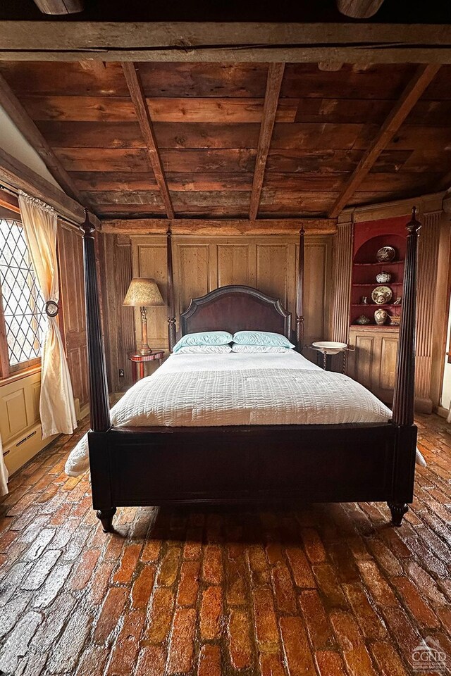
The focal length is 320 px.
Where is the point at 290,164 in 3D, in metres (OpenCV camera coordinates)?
(0.69, -1.83, 3.34)

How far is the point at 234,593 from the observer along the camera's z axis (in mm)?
1481

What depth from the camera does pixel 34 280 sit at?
302 centimetres

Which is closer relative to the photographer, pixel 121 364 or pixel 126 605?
pixel 126 605

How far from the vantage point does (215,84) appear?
2510 millimetres

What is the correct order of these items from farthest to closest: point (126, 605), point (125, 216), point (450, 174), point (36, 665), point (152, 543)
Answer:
point (125, 216)
point (450, 174)
point (152, 543)
point (126, 605)
point (36, 665)

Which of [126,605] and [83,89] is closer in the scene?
[126,605]

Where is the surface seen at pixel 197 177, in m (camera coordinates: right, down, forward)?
(-0.31, -1.80, 3.54)

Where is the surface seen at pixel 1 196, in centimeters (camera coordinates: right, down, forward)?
(-179, -113, 253)

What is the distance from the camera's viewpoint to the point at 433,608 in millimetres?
1418

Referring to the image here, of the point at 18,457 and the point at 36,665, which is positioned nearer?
the point at 36,665

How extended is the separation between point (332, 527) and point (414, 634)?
639 mm

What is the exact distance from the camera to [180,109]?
2.70 meters

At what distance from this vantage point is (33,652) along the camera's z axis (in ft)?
4.09

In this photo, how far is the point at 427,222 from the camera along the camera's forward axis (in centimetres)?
365

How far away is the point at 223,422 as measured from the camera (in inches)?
72.2

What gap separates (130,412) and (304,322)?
3241mm

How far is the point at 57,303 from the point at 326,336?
3429 mm

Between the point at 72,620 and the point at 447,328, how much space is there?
4.13 metres

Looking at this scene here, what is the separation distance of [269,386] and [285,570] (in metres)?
0.96

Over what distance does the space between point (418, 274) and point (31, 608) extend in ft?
14.5

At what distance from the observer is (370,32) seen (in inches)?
57.6

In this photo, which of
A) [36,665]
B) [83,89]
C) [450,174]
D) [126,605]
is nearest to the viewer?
[36,665]
